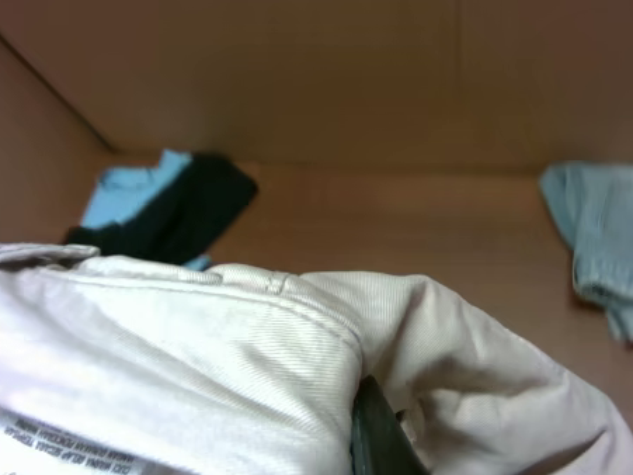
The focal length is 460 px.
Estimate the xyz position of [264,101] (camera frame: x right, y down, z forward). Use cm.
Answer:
(-9.0, -23.8, 80.2)

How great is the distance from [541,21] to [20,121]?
1009mm

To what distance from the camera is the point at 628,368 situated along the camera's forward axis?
1.742 feet

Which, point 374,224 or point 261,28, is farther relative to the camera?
point 374,224

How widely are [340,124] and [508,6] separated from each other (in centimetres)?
33.4

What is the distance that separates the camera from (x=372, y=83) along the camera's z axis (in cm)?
69.4

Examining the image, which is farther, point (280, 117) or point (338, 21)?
point (280, 117)

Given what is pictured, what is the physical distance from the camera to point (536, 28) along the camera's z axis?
0.544m

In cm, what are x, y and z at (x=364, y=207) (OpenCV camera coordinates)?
(8.6, -5.4, 81.0)

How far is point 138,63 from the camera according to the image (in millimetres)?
817

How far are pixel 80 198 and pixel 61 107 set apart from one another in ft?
0.705

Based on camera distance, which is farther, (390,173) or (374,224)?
(390,173)

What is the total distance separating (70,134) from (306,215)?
652mm

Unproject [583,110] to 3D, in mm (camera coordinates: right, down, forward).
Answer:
(378, -180, 623)

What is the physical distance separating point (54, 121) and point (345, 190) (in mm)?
705

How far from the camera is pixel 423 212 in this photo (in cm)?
76.7

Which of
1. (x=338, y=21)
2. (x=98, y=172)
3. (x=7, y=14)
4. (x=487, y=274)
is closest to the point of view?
(x=338, y=21)

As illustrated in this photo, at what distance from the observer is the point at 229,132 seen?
3.000ft

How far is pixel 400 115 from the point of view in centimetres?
73.5

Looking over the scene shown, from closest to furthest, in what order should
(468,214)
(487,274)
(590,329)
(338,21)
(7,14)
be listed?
(590,329)
(338,21)
(487,274)
(468,214)
(7,14)

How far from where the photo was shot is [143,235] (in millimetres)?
878

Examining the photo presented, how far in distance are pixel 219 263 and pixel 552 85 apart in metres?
0.597

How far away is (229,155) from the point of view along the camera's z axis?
0.985 meters
